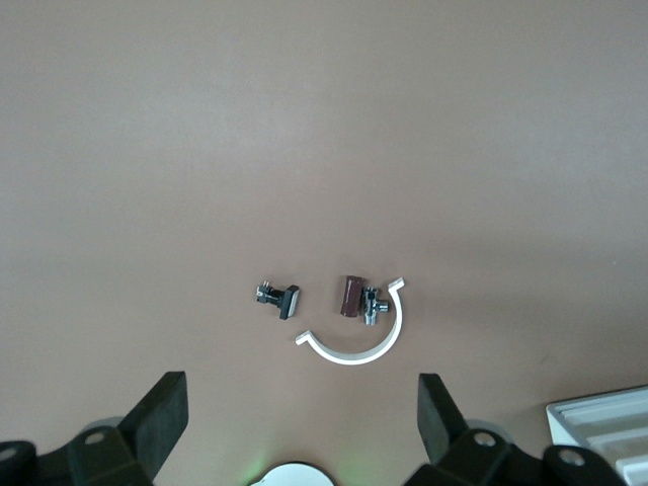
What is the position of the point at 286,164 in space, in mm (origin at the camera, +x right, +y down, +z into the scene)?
(-63, -128, 606)

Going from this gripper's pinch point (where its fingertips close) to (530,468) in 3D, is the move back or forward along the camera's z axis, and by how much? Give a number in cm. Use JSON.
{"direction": "back", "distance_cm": 6.4}

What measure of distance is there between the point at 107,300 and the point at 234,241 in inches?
9.79

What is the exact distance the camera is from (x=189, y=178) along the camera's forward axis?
2.032 ft

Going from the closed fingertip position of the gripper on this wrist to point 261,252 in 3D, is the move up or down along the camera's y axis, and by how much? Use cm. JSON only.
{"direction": "up", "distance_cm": 5.4}

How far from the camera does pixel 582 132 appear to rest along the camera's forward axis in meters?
0.569

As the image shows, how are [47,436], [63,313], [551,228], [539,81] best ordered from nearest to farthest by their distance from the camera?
[539,81] → [551,228] → [63,313] → [47,436]

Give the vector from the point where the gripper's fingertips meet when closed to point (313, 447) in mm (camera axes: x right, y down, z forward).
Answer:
(-14, 291, 526)

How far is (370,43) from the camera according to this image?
56.6cm

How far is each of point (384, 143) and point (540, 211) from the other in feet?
0.850

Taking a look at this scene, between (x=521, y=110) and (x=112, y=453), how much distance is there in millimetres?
632

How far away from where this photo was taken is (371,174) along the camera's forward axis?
0.600 meters

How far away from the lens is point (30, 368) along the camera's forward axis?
0.699 meters

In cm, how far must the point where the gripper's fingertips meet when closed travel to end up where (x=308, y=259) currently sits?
46.8

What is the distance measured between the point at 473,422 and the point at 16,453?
0.696 m

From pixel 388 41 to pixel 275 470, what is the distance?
0.726 metres

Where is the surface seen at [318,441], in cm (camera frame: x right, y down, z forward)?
(-1.5, 34.3, 68.8)

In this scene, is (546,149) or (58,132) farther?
(58,132)

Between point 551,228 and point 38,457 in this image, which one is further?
point 551,228

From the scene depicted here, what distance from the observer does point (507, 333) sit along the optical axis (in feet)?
2.071

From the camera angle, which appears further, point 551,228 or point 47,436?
point 47,436

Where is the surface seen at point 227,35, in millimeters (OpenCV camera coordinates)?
(-148, -313, 577)

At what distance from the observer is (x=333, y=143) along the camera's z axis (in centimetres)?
59.5

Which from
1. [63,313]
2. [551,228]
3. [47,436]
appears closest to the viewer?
[551,228]

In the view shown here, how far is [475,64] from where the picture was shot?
0.562m

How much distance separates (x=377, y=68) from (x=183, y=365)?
577mm

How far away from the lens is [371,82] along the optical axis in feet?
1.890
